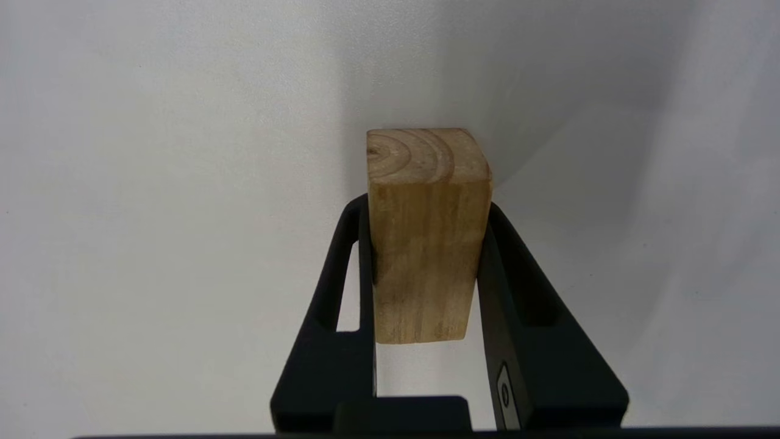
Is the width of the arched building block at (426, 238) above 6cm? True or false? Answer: false
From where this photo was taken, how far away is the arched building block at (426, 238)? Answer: 9.6cm
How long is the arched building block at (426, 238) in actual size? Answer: 6.3cm
